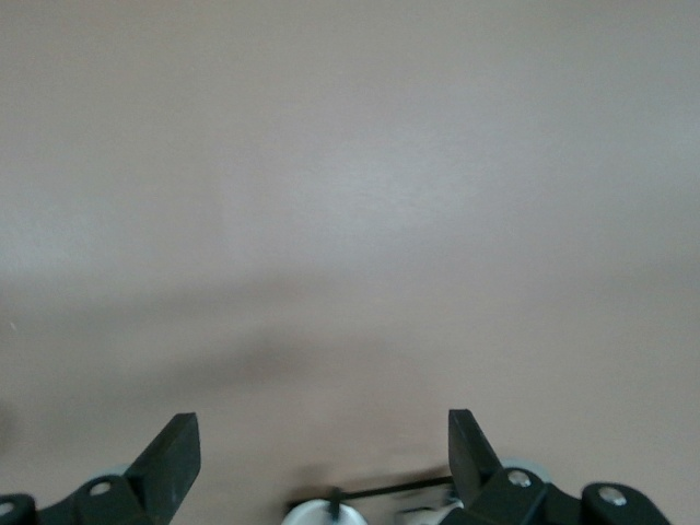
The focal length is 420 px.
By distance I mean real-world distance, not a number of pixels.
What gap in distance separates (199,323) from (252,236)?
0.119 meters

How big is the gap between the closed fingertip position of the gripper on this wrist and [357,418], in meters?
0.380

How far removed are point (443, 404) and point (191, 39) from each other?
0.517 m

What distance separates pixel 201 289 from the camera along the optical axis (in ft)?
1.614

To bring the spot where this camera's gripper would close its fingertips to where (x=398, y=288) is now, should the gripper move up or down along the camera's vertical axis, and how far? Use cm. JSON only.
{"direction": "up", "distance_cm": 3.1}

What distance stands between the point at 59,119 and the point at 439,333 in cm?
49.7

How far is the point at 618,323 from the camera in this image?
53.1cm

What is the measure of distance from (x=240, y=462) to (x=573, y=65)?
2.044 feet

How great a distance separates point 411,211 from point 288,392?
10.33 inches

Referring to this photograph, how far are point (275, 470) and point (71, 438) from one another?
24.4cm

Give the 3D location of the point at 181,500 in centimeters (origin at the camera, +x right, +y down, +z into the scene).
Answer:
(-5.3, 7.4, 13.1)

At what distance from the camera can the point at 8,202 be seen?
0.468 meters

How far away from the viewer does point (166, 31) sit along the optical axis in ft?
1.516

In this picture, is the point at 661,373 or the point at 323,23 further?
the point at 661,373

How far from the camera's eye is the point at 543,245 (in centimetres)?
51.4

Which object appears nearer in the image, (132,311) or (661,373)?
(132,311)

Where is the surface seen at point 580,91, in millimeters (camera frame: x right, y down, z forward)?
(271, -206, 499)

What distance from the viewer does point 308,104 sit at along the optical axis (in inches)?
18.90

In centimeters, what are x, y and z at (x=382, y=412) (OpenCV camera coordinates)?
(3.6, 18.4, 52.2)

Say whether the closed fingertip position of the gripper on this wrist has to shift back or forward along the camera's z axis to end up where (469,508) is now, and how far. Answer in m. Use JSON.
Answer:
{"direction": "back", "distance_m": 0.074}

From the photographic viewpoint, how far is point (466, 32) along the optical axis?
484mm

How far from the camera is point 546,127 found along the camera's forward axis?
0.501m

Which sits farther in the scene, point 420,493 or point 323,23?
point 420,493

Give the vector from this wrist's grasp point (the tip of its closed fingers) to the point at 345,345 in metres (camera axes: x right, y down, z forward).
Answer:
(0.002, 0.038, 0.346)

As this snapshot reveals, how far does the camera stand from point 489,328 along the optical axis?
0.520 m
